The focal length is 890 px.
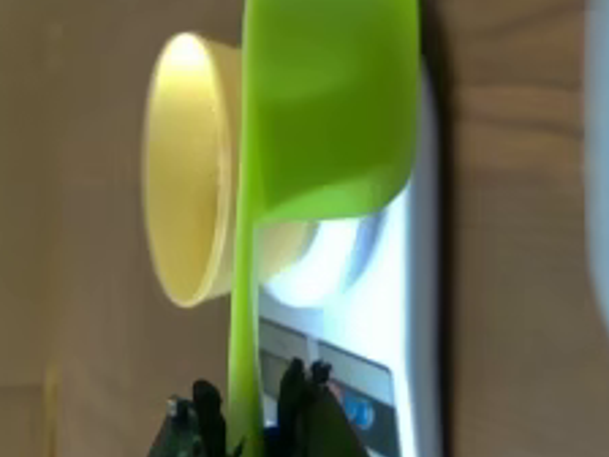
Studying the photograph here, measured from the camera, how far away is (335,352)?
0.391m

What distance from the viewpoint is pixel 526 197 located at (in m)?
0.311

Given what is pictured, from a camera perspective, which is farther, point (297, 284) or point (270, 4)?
point (297, 284)

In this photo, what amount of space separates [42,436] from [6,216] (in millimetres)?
288

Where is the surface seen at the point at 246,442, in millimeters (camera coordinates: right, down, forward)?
(-6, 20, 87)

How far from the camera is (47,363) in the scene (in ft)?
3.713

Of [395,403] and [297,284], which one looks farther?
[297,284]

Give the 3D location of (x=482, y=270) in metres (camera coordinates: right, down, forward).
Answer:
(0.064, 0.015, 0.334)

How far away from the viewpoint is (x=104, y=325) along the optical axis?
87.8 cm

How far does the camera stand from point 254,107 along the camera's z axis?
114 millimetres

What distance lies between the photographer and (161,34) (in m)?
0.692

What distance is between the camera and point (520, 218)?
31.4 centimetres

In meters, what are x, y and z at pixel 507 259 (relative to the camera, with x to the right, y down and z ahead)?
(0.071, 0.010, 0.321)

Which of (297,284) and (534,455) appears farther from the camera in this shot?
(297,284)

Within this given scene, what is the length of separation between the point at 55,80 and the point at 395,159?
3.471ft

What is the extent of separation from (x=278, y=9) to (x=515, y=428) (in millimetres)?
238

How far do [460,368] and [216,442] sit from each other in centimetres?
26.9

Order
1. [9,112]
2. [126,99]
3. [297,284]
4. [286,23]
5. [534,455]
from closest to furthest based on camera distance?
1. [286,23]
2. [534,455]
3. [297,284]
4. [126,99]
5. [9,112]

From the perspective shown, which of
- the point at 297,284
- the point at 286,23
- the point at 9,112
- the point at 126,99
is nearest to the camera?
the point at 286,23

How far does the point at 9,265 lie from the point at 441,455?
0.860 meters

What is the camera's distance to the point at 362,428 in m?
0.379

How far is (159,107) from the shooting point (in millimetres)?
426

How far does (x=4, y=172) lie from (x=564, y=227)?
0.922 metres
